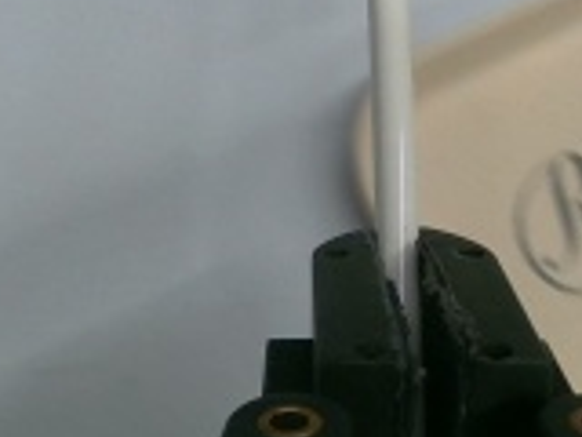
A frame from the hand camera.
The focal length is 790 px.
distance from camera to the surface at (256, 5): 20.9 cm
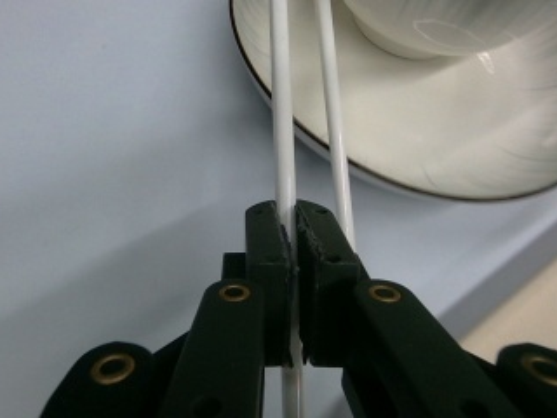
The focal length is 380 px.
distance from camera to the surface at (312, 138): 13.3 cm
